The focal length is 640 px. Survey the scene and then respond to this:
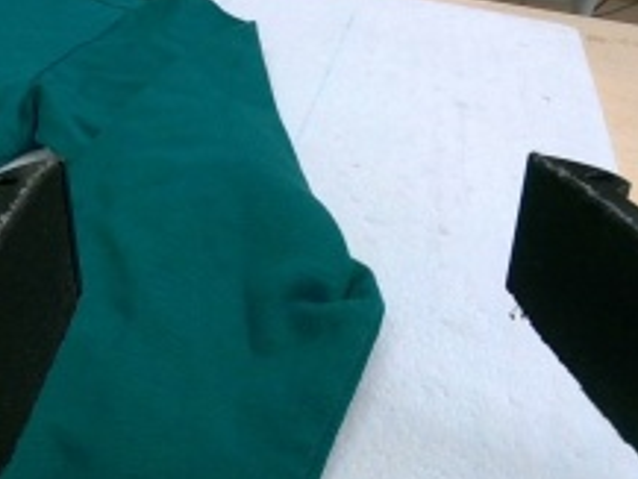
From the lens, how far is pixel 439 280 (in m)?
0.194

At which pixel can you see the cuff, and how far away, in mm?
[239, 321], 161 mm

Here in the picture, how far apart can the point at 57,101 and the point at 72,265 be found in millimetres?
148

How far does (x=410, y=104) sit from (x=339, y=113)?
34mm

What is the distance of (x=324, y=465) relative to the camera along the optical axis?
140mm

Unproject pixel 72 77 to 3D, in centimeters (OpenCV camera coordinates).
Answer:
(-10.2, -6.7, 25.4)

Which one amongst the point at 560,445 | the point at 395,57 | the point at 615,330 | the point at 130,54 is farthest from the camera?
the point at 395,57

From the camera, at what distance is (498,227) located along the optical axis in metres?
0.220

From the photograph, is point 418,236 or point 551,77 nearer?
point 418,236

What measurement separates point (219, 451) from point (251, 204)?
74 millimetres

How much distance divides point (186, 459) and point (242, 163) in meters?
0.095

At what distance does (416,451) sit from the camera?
0.482ft

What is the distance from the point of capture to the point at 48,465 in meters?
0.126

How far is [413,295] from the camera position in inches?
7.39

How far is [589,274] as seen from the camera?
0.096 meters

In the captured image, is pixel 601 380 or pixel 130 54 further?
pixel 130 54

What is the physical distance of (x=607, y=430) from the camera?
16.0cm

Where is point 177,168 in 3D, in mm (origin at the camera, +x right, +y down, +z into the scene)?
(-43, -21, 191)
